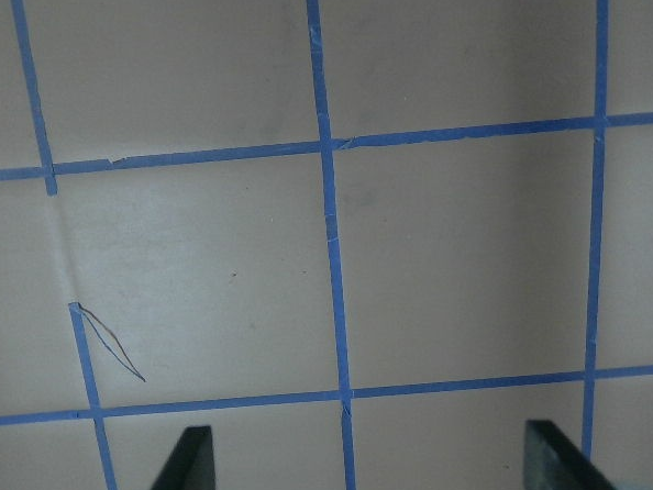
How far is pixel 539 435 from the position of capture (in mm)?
134

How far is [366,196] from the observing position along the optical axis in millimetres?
456

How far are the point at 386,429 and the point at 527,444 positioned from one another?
389mm

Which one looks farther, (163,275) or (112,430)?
(112,430)

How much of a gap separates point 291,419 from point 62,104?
358 millimetres

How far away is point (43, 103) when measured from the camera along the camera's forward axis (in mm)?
439

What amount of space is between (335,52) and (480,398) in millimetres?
353

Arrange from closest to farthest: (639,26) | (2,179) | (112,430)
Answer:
(639,26) → (2,179) → (112,430)

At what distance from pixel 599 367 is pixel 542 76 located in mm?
283

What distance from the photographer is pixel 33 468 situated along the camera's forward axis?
0.519 meters

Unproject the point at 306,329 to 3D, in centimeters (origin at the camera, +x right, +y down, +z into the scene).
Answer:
(-1.9, 8.0, 48.4)

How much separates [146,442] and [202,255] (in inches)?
8.09

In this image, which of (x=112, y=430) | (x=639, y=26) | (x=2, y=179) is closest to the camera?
(x=639, y=26)

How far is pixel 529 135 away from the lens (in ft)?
1.453

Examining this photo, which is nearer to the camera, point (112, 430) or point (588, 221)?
point (588, 221)

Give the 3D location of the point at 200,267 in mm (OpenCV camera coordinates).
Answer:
(-116, 21, 471)

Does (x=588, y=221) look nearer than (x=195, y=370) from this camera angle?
Yes

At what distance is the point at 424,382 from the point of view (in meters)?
0.497

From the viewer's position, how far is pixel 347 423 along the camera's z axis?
1.663ft

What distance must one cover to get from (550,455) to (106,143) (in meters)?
0.429

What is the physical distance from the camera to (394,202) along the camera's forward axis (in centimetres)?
45.7

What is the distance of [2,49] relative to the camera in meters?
0.429

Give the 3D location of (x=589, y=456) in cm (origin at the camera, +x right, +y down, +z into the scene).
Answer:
(27.0, 21.7, 51.5)
